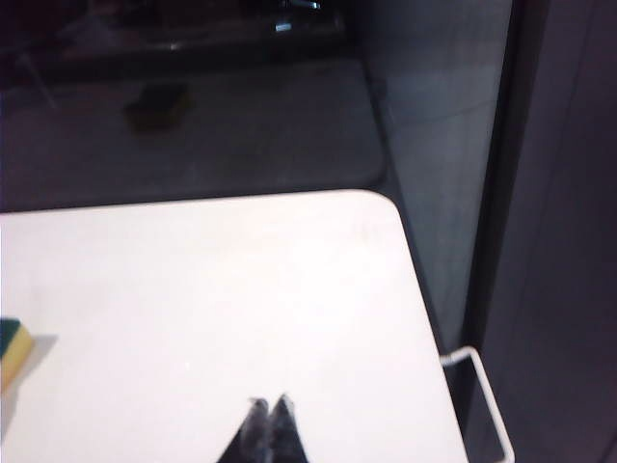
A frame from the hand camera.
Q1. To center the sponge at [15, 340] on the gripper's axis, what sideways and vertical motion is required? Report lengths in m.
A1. left: 0.208, then down: 0.149

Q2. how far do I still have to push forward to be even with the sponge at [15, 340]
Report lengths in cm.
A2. 16.0

